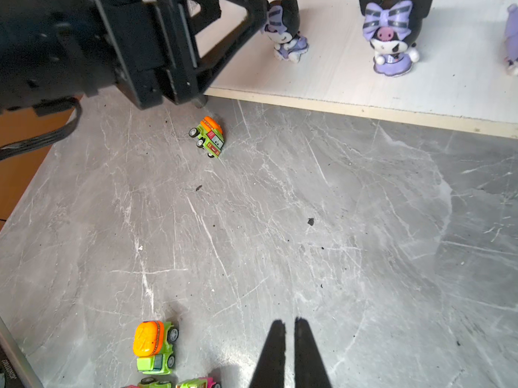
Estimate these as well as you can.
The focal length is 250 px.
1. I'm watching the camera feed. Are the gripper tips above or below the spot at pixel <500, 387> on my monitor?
Above
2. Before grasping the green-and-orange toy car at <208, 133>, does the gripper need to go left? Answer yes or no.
Yes
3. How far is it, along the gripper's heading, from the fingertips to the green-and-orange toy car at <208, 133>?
Roughly 0.265 metres
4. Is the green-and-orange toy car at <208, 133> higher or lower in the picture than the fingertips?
Higher
